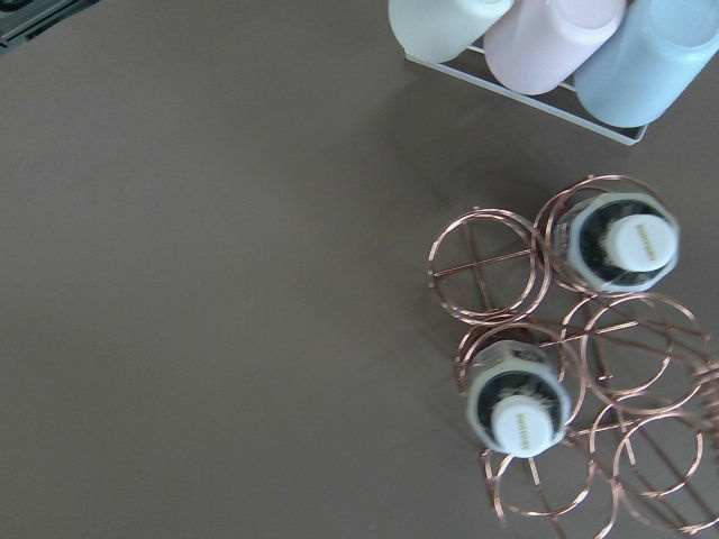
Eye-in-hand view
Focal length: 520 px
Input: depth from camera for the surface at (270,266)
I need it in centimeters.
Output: approx. 50.6 centimeters
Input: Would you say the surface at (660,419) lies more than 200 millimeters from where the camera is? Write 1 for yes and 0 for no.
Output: 1
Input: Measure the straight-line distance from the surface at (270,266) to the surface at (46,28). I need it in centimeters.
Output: approx. 33.3 centimeters
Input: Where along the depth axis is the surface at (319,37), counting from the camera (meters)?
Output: approx. 0.499 meters
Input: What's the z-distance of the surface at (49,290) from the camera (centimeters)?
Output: approx. 52.6 centimeters
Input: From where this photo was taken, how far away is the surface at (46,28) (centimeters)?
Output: approx. 52.4 centimeters
